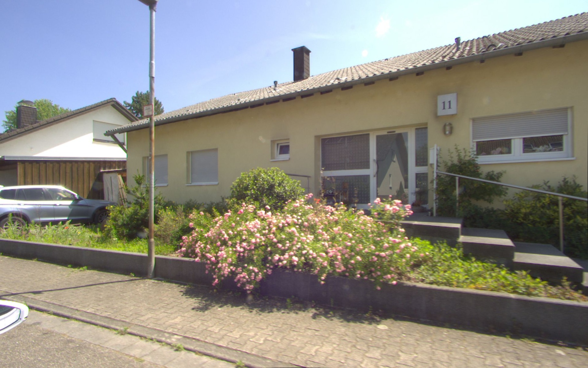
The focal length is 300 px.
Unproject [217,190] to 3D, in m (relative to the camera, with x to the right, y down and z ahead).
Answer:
(-2.68, 0.05, 10.49)

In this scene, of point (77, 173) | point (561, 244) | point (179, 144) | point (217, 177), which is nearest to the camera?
point (561, 244)

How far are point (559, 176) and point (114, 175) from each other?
1663cm

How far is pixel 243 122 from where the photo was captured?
9894mm

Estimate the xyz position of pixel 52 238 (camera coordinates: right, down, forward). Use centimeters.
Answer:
(-614, 119, 762)

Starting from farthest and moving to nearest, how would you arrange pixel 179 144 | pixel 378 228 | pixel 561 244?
pixel 179 144, pixel 561 244, pixel 378 228

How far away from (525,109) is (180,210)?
27.2 ft

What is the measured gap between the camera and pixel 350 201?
8.35m

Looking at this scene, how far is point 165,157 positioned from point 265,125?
5112mm

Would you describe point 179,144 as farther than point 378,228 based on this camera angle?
Yes

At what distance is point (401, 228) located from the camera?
4715mm

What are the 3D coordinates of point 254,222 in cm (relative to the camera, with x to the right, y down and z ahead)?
(-64, 51, 480)

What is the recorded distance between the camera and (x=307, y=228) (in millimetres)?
4661

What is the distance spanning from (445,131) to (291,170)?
13.7 feet

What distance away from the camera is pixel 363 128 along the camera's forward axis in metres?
7.76

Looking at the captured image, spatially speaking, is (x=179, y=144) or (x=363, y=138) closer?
(x=363, y=138)

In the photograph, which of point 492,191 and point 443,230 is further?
point 492,191

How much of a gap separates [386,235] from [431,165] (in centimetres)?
371

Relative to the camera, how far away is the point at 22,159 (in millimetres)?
12632

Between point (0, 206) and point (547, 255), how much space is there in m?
14.2

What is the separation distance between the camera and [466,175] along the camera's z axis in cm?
614

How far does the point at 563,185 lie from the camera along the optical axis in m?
5.72

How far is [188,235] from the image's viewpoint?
21.6 feet
